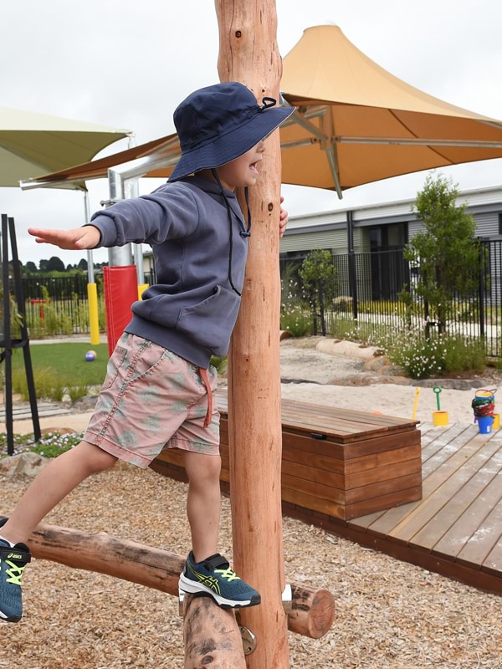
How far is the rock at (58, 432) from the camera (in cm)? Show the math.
Opposite edges: (42, 436), (79, 432)
True size ≈ 36.6 cm
Size in pixels = sqrt((79 - 42)^2 + (436 - 432)^2) = 37 px
Focal length ≈ 760 px
Depth = focal length * true size / size in pixels = 760 * 36.6 / 37 = 751.8 cm
